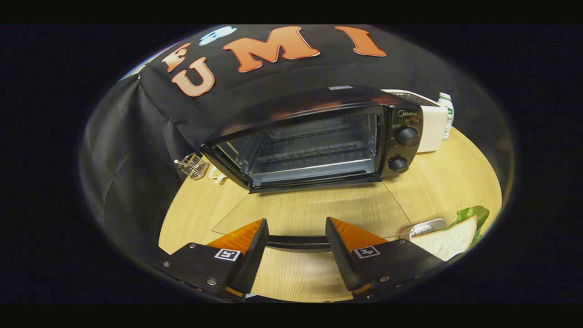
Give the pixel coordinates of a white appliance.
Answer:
[430, 120]

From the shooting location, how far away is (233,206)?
0.369m

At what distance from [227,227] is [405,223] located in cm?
38.5

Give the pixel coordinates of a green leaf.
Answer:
(473,211)

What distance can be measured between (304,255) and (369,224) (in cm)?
13.1

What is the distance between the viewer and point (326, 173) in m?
0.296

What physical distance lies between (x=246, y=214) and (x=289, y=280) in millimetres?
200

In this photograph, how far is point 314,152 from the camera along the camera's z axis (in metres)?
0.360

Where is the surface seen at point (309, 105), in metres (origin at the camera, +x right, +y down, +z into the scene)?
(0.020, -0.110, 0.204)

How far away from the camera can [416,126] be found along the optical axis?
0.463 feet

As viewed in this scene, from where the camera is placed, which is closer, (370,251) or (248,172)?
(370,251)

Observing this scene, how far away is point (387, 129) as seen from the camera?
0.161 metres

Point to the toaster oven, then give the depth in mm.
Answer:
(314, 136), 397 mm

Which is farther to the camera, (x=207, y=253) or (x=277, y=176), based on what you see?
(x=277, y=176)

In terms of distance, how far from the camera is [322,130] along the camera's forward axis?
1.322 ft

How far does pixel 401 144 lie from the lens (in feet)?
0.540

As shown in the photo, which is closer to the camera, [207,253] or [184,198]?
[207,253]

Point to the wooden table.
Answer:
(455, 182)

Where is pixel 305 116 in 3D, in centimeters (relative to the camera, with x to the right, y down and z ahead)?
(1.2, -8.0, 18.3)

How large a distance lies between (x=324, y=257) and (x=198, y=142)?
106.7cm

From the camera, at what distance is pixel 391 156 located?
198 mm
